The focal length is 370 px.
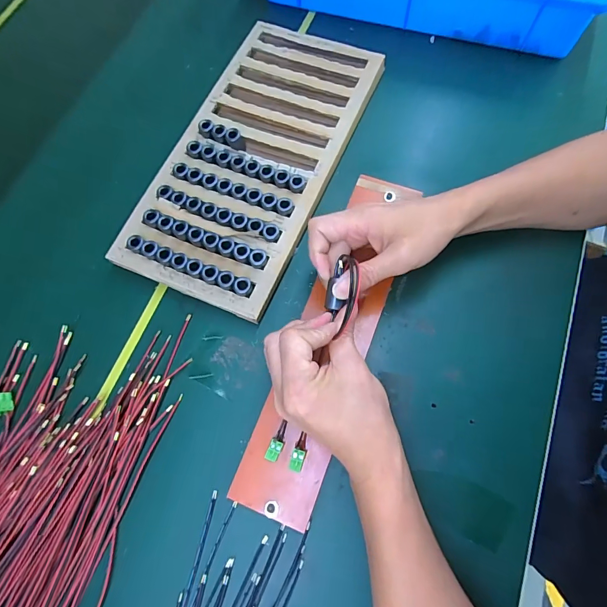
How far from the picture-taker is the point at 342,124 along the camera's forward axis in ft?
1.360

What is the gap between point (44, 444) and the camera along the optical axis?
1.129 feet

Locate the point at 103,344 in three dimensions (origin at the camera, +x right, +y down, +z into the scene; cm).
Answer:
(-20.2, 4.1, 38.3)

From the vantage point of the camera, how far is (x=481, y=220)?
333 mm

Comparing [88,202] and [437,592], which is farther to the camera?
[88,202]

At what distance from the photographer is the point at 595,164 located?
0.325m

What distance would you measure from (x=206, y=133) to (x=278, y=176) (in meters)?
0.102

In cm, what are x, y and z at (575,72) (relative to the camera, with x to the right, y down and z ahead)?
(32.5, -27.5, 43.4)

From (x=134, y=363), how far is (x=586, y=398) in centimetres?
42.0

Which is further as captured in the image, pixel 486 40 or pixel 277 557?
pixel 486 40

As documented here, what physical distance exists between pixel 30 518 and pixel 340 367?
11.42 inches

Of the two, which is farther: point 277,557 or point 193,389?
point 193,389

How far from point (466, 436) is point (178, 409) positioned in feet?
0.870

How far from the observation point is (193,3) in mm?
512

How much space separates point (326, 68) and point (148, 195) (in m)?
0.258

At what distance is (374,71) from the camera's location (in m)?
0.435

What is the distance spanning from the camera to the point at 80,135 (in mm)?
469

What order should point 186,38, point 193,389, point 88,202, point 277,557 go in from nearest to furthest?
1. point 277,557
2. point 193,389
3. point 88,202
4. point 186,38

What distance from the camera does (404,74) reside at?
462 millimetres

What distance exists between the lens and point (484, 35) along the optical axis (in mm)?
446

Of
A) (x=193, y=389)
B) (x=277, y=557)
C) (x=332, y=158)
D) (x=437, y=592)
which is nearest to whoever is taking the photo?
(x=437, y=592)

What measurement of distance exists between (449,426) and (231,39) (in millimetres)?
531

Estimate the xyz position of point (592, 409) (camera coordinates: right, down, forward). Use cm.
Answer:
(25.1, 9.2, 32.3)
